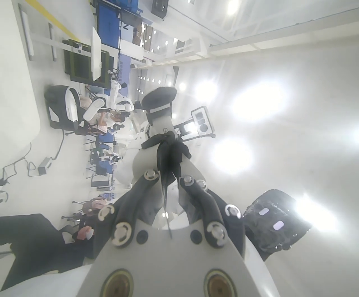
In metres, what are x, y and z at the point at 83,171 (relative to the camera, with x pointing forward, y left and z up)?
(3.844, 2.749, -0.716)

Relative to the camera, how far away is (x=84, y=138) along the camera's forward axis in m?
3.918

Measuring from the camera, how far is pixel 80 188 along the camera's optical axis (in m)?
3.598

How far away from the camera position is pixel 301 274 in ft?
9.653

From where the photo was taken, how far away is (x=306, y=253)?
2918 millimetres

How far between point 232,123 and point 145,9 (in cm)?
517.2

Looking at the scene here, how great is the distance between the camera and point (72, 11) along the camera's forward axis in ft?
8.617

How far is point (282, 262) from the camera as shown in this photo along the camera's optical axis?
126.44 inches

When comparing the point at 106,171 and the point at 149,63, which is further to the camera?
the point at 149,63

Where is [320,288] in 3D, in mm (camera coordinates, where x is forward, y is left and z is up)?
(2723, -3213, -3071)

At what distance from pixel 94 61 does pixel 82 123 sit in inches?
53.33

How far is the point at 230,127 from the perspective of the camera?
436.1 centimetres

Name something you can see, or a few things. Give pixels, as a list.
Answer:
- zip tie (166, 203)

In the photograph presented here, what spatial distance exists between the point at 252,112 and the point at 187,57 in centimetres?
397.6

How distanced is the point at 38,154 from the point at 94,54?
1535 millimetres

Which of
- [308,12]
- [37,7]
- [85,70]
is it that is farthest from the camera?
[308,12]

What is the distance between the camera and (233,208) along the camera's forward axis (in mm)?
73

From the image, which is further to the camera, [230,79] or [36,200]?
[230,79]
